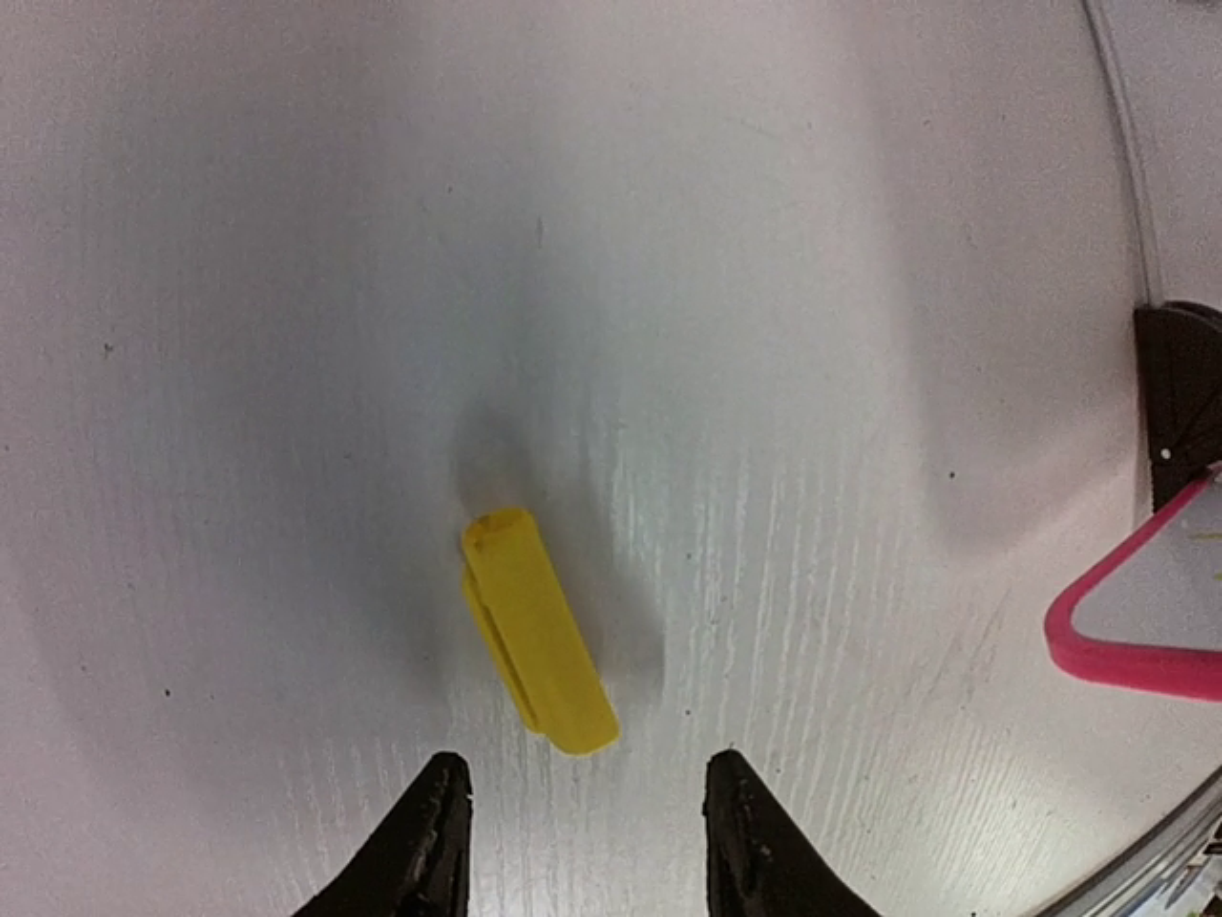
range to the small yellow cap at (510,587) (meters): 0.096
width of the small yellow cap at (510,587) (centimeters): 1.5
